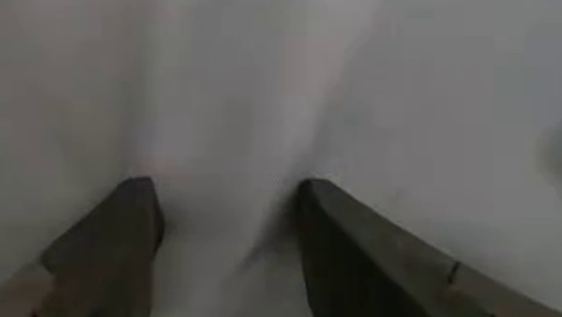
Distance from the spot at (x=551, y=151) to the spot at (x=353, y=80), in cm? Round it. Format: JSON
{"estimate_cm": 3}
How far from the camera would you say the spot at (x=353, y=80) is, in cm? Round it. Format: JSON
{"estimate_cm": 10}
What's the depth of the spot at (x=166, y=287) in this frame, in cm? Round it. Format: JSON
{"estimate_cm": 10}
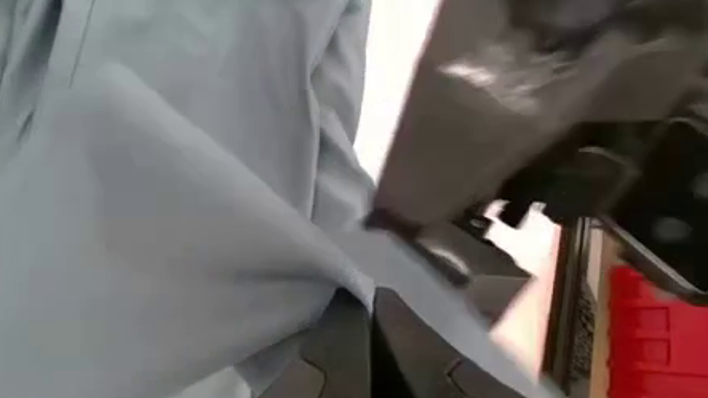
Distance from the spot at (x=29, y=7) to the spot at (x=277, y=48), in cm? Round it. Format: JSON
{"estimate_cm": 17}
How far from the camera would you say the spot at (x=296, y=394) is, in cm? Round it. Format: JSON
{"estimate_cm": 6}
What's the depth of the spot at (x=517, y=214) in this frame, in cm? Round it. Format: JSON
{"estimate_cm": 20}
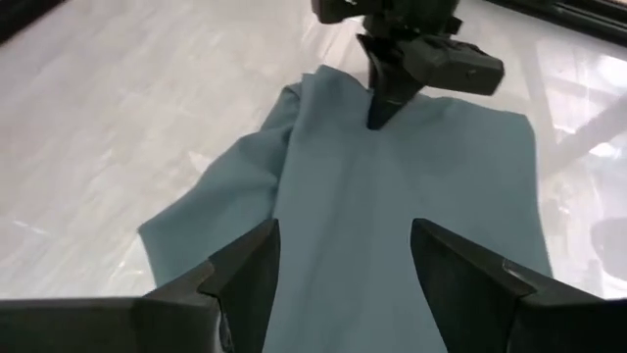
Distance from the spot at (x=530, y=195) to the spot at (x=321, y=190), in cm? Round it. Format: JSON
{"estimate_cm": 20}
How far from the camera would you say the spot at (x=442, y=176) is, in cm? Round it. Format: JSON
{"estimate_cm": 30}
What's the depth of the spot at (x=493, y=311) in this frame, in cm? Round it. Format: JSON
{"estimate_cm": 6}
